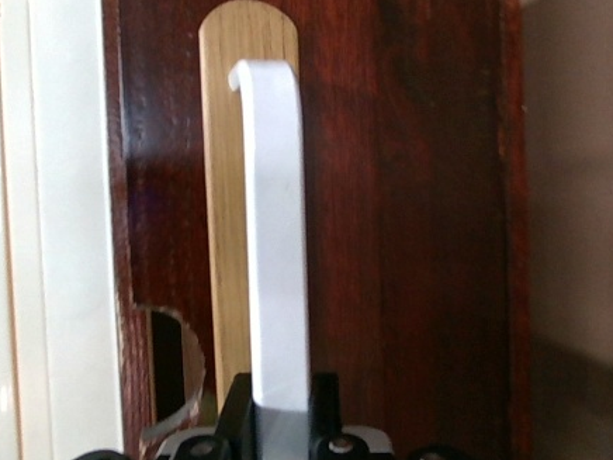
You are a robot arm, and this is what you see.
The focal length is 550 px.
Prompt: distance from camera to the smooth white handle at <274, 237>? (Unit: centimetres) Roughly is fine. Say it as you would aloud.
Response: Thirteen centimetres

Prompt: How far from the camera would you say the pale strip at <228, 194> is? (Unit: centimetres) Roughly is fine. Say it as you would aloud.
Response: Fifteen centimetres

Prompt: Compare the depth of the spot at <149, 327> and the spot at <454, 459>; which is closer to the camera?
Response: The spot at <454, 459>

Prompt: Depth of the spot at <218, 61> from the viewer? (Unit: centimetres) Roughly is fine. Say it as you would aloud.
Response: Fifteen centimetres

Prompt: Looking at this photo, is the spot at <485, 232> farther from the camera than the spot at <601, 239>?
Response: Yes

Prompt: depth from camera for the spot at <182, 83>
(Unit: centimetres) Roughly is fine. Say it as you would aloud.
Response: Sixteen centimetres

